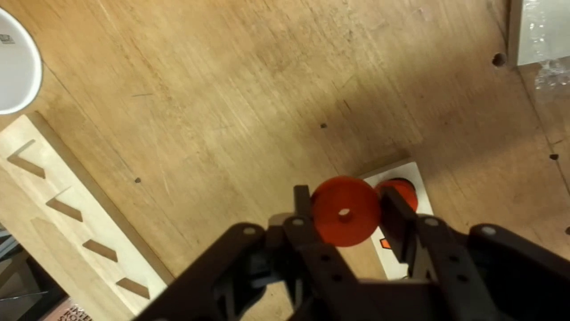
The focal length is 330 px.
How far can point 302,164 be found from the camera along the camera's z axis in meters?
0.27

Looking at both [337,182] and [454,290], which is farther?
[337,182]

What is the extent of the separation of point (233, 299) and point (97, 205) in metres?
0.24

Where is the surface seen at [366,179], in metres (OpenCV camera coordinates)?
(0.064, 0.014, 0.261)

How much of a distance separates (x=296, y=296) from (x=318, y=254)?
0.02 m

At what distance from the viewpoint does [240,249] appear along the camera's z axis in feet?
0.35

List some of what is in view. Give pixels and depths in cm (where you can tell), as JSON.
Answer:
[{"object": "board", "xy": [394, 267]}, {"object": "block", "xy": [330, 200], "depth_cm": 16.3}]

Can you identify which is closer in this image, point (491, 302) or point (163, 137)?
point (491, 302)

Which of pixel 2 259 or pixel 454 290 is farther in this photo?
pixel 2 259

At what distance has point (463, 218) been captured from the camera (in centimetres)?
27.6

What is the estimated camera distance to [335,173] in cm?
27.2

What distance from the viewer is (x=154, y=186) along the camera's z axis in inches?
11.44

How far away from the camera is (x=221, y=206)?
29.1 centimetres

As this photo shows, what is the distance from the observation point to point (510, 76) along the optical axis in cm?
23.7

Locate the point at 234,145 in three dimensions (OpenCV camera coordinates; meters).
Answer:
(-0.043, -0.014, 0.272)

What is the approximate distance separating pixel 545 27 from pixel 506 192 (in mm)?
124

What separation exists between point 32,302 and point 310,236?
1610mm

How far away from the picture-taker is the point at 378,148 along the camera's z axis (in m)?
0.26
